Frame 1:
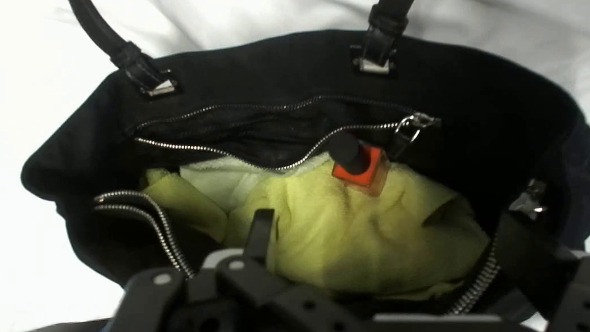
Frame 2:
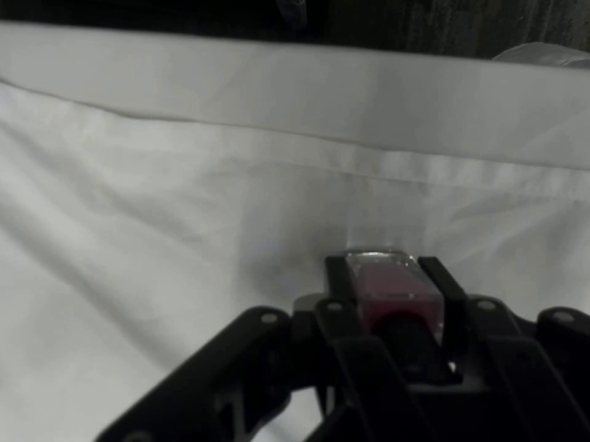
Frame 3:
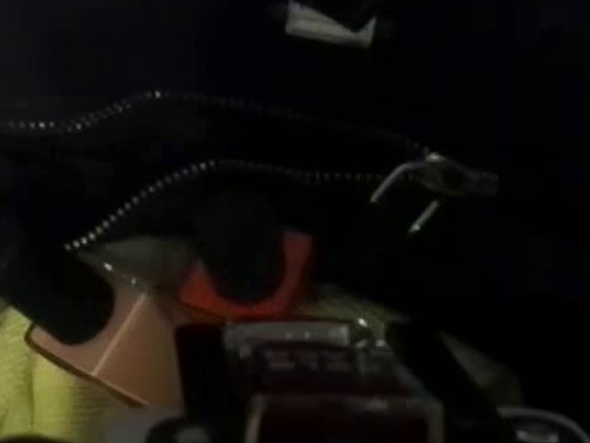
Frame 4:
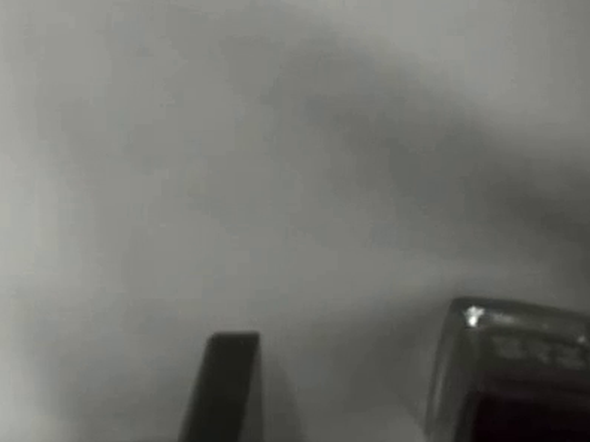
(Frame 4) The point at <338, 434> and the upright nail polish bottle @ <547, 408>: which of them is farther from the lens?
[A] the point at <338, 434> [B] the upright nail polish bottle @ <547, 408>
A
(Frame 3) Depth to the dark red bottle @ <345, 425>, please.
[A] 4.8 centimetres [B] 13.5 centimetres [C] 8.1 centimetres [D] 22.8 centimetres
B
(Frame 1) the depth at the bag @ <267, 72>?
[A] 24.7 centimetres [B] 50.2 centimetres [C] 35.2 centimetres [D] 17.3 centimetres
A
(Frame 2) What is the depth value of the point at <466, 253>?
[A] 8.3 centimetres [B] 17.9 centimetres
B
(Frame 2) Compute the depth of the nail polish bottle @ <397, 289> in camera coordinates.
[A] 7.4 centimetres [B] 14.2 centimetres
B
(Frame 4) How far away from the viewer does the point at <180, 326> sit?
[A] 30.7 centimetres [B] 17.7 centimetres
B
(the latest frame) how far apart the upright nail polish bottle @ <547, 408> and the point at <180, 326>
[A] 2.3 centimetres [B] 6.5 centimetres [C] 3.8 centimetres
B
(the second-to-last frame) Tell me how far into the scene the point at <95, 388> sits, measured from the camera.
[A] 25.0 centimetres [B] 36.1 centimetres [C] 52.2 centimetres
A
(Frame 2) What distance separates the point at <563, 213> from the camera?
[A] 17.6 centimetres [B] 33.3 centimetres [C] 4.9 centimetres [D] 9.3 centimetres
A
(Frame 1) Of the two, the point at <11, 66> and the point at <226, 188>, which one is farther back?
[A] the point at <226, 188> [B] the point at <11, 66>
B
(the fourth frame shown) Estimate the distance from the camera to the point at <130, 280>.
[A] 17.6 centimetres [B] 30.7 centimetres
A
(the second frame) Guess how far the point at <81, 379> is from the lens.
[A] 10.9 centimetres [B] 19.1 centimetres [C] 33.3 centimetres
B
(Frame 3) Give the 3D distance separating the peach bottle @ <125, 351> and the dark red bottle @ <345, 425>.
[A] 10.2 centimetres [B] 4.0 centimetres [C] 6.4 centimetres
A
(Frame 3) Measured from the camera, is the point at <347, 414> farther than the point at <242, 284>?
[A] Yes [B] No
B
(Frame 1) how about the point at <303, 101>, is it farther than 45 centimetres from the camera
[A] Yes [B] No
B
